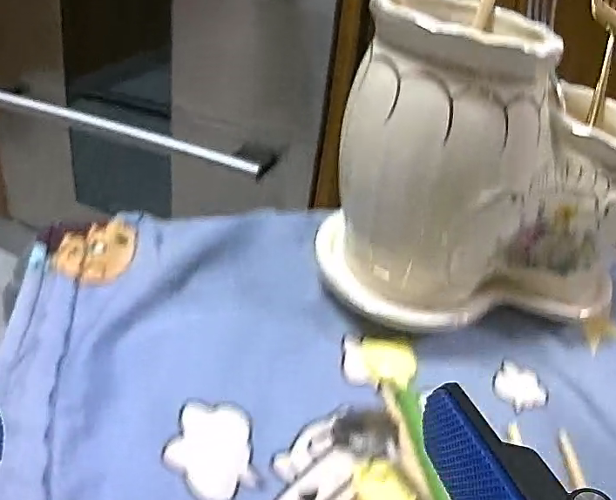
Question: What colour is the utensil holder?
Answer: The utensil holder is cream.

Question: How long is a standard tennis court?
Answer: A standard tennis court is 23.77 metres long.

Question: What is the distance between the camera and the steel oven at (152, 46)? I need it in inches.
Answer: 23.8

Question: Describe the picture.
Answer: A cream pot holding utensils stands on a blue cartoon-print cloth, with an oven-like appliance with a metal handle behind it and a blue and black object at the bottom edge.

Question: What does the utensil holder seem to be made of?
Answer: Glazed ceramic

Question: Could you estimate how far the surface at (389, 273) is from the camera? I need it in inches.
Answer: 9.8

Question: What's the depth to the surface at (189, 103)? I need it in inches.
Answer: 24.9

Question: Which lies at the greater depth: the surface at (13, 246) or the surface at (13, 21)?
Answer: surface at (13, 246)

